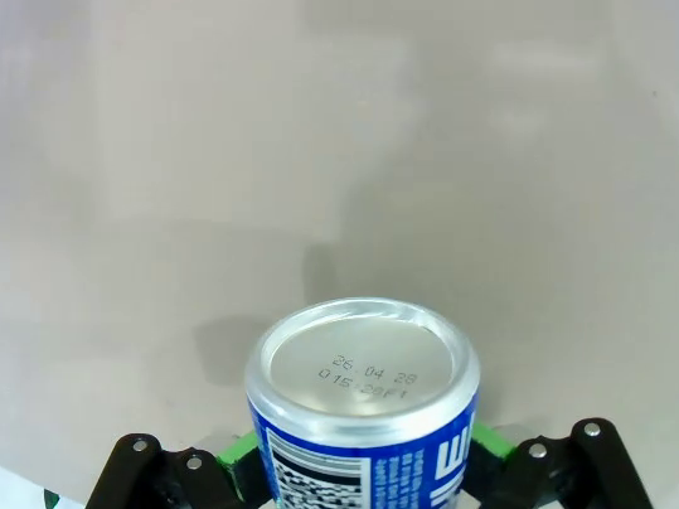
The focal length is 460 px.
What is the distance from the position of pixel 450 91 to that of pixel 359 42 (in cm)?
2.8

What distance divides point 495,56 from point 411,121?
30 mm

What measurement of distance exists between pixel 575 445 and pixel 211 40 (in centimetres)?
15.0

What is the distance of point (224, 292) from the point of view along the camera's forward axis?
0.16 m

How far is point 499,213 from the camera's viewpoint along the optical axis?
0.429ft

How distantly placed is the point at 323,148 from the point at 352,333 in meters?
0.06

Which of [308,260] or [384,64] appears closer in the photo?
[384,64]

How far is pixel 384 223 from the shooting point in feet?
0.46

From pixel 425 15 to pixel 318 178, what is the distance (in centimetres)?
5.7

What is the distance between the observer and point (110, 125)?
0.463 feet

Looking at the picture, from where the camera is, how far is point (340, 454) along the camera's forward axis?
0.08m

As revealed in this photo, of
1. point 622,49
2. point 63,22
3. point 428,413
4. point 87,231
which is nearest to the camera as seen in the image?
point 428,413

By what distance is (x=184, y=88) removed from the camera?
13.1 centimetres

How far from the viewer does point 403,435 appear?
0.265ft

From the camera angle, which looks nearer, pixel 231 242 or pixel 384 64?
pixel 384 64

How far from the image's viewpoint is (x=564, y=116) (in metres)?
0.12

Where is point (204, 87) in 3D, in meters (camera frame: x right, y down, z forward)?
(-0.042, -0.051, 0.130)

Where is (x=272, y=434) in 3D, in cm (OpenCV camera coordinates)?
(-1.4, 3.7, 8.8)

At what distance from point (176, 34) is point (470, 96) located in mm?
90

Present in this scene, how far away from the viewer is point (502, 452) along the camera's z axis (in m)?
0.10

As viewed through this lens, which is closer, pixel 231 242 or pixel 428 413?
pixel 428 413

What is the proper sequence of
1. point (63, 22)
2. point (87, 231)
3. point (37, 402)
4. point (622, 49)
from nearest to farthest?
point (622, 49) → point (63, 22) → point (87, 231) → point (37, 402)

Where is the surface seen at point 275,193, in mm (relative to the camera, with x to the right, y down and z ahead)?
(-20, -19, 141)
